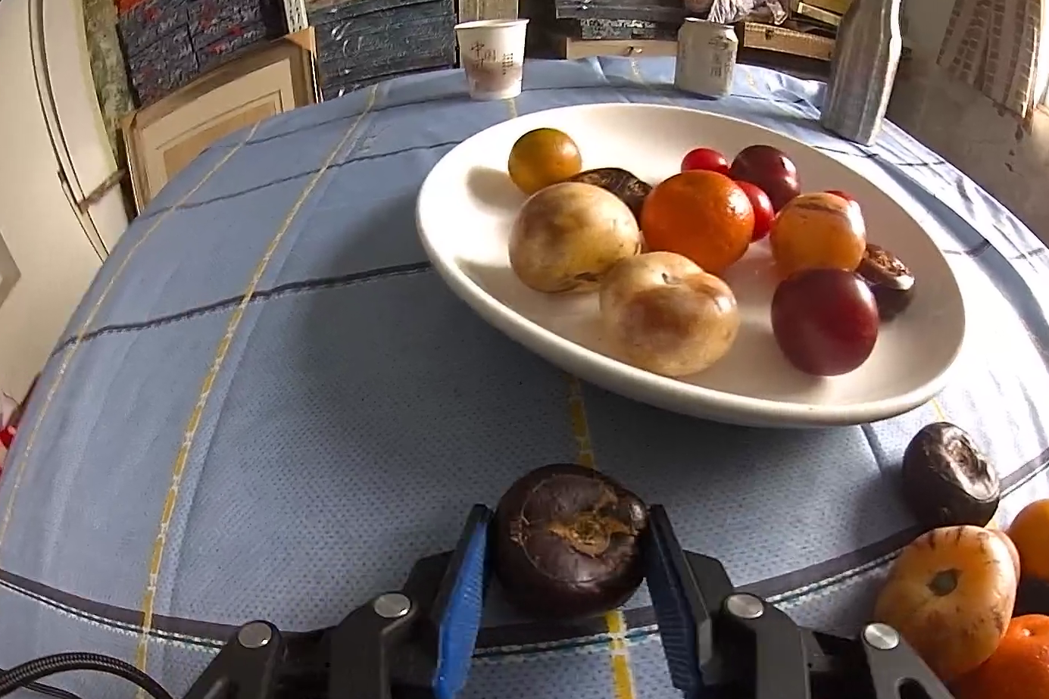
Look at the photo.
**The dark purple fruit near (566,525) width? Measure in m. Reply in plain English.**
Looks like 0.034 m.

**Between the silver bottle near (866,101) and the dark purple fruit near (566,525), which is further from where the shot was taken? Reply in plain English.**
The silver bottle, I'd say.

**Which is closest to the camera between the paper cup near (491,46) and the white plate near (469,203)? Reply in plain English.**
I'd say the white plate.

